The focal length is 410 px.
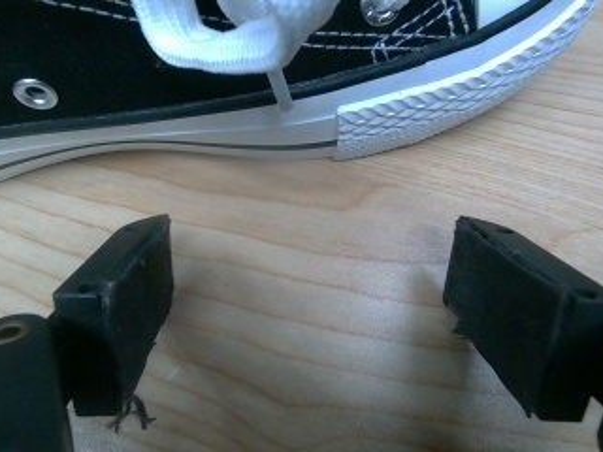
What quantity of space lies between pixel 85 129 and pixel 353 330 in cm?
8.2

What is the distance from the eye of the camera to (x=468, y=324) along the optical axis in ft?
0.30

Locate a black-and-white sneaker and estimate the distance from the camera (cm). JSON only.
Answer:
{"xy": [155, 78], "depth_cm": 8.7}

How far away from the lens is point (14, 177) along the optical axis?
11.9 centimetres

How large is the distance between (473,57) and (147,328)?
97 mm

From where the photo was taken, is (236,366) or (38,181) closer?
(236,366)

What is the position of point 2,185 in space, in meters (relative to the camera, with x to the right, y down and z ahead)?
(-0.091, -0.012, 0.118)

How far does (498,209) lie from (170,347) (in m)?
0.10

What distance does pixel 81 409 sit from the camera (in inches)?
2.52

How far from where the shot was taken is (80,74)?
82 mm

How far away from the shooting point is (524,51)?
0.10m

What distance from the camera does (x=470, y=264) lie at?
8.5 centimetres

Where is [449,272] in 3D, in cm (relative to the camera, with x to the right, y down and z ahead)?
(3.3, 1.1, 9.6)

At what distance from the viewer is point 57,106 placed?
0.288ft

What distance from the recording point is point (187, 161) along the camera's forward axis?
0.12 m

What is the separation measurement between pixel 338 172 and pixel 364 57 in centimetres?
3.7

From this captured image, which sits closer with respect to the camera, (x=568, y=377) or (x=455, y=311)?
(x=568, y=377)

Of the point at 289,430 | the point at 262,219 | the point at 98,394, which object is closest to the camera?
the point at 98,394
